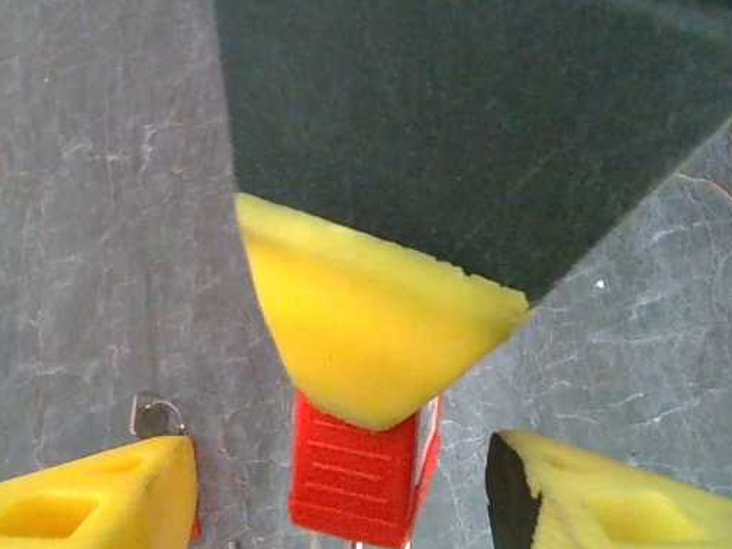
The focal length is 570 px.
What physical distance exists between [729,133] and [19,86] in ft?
1.479

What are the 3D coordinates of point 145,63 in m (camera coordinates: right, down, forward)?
(-0.144, -0.139, 0.358)

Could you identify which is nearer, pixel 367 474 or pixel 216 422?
pixel 367 474

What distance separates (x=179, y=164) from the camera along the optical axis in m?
0.327

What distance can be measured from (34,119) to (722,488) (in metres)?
0.447

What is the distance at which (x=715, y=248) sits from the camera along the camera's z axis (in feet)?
0.712

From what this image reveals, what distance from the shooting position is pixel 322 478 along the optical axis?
0.300 ft

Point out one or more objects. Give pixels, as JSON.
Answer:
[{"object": "key ring", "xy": [157, 413]}]

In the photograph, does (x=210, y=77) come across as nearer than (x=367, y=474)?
No

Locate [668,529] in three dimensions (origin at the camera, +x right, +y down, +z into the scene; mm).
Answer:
(36, 30, 70)

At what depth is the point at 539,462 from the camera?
0.264 ft

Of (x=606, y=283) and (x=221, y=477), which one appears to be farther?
(x=221, y=477)

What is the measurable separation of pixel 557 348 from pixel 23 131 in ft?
1.267

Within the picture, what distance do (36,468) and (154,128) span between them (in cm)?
21.2

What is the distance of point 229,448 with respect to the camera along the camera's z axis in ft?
0.900

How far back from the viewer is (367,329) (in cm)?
6.9

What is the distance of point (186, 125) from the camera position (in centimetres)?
33.2

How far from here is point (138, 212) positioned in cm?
33.1
